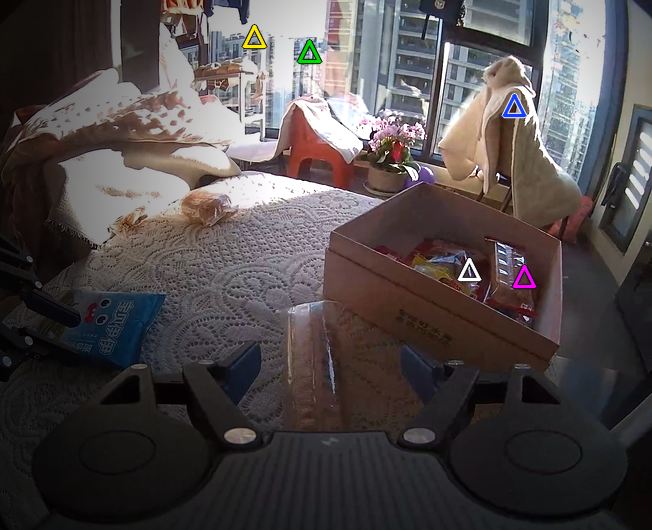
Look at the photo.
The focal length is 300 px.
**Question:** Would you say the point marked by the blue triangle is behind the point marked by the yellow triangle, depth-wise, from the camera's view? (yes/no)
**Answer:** No

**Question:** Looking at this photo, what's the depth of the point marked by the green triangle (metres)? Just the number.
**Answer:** 2.10

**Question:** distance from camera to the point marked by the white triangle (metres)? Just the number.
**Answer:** 0.30

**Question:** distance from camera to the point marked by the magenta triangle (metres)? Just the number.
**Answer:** 0.26

